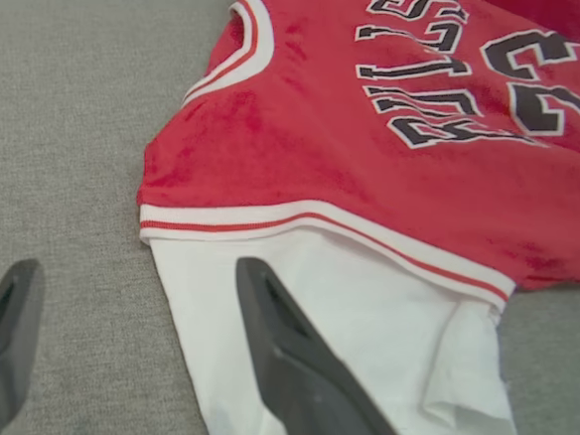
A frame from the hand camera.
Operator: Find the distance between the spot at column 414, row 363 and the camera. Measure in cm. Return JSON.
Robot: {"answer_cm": 20.3}
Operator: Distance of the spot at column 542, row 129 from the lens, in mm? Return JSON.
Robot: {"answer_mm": 293}
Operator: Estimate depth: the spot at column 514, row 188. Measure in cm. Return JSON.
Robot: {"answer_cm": 26.1}
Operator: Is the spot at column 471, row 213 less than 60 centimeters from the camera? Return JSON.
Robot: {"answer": true}
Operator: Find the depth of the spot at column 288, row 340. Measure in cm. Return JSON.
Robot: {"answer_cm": 8.2}
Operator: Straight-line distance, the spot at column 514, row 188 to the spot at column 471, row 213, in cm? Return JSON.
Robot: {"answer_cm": 2.8}
